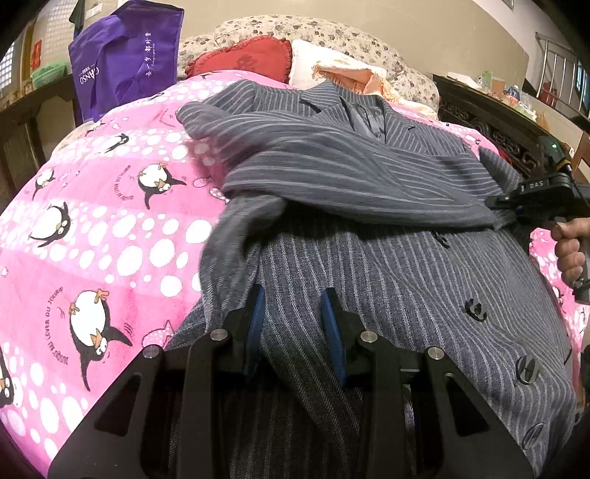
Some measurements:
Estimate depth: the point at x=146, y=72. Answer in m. 0.365 metres.
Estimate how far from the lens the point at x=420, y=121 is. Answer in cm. 36.2 centimetres.
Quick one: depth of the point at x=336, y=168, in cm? 14.2 centimetres.
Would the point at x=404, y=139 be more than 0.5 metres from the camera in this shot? No.
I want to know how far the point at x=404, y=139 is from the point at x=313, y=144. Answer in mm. 202 millimetres.
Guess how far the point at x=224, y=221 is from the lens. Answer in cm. 12.7 centimetres.
